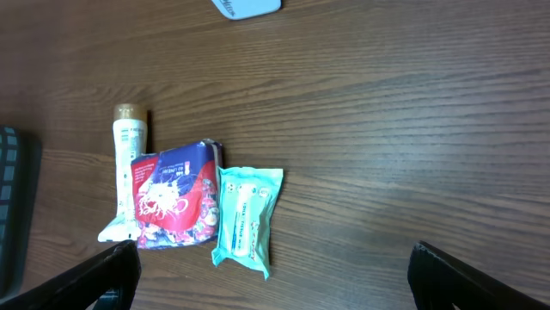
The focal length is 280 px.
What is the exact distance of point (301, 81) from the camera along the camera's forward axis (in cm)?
35.3

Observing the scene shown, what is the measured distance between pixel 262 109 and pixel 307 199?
5.13 inches

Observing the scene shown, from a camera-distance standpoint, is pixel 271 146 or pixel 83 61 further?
pixel 83 61

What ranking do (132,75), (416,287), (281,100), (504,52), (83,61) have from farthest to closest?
(83,61) > (132,75) > (281,100) > (504,52) > (416,287)

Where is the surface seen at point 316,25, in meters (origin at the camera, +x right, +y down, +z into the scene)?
(0.056, -0.162, 0.351)

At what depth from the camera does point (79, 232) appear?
50.0 cm

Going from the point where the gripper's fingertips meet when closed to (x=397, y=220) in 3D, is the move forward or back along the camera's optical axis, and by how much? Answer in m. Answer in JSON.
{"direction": "forward", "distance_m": 0.198}

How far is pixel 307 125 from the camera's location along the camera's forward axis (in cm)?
34.4

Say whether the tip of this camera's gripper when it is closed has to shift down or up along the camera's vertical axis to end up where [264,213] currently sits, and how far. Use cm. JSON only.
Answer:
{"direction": "down", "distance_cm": 3.7}

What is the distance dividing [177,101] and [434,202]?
37.1cm

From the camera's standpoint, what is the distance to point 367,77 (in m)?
0.320

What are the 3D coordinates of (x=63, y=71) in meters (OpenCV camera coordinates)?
(-0.431, -0.170, 0.569)

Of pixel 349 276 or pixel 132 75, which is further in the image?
pixel 132 75

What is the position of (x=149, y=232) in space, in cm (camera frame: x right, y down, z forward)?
(-13.8, 8.8, 30.9)

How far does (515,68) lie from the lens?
0.264 metres

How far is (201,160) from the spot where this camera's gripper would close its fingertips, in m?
0.202

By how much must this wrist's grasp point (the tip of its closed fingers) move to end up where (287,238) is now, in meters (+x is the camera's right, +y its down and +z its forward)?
(0.019, 0.069, 0.245)

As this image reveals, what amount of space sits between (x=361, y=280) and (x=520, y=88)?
0.246m

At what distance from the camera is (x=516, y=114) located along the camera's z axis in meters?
0.261

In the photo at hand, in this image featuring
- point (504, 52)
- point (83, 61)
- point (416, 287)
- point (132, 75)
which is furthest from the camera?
point (83, 61)

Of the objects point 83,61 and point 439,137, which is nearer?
point 439,137

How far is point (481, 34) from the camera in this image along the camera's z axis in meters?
0.278

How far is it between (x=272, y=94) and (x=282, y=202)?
14.1cm

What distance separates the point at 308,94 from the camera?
0.347 m

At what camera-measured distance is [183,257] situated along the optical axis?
401 millimetres

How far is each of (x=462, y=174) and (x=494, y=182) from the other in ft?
0.087

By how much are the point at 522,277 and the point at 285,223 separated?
22.9 cm
